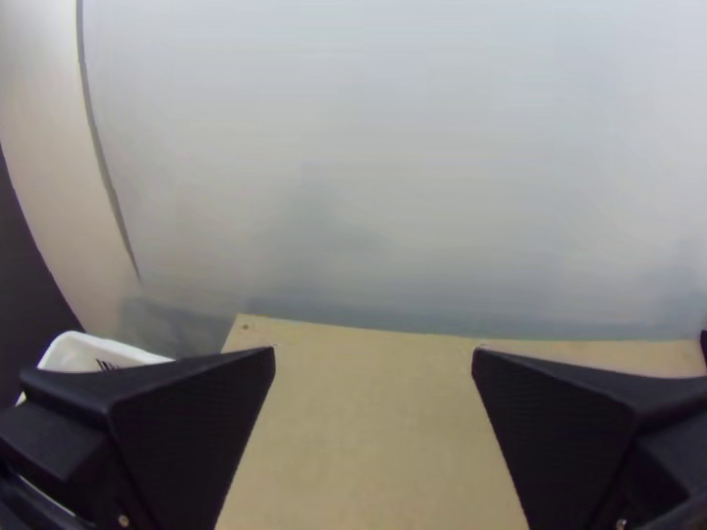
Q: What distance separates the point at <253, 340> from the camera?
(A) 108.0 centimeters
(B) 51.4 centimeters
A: B
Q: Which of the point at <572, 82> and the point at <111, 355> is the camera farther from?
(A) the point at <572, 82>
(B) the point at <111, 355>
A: B
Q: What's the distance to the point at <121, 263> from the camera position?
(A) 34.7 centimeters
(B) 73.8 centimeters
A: B
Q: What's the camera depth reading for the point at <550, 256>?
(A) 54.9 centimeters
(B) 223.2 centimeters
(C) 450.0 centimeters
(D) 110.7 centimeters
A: A
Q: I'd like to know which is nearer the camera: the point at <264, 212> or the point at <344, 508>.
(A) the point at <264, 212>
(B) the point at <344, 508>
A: B
